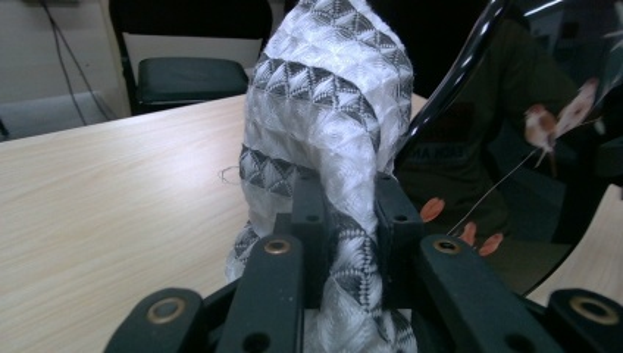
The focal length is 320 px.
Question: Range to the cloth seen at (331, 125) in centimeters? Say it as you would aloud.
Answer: nine centimetres

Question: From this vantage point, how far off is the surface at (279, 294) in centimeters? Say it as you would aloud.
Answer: six centimetres

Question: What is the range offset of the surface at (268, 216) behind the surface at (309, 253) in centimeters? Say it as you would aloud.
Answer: six centimetres

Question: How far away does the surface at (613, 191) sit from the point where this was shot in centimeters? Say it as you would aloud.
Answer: forty-five centimetres

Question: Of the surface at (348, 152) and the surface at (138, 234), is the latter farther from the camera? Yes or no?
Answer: yes

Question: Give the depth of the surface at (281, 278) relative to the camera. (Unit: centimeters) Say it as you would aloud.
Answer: six centimetres

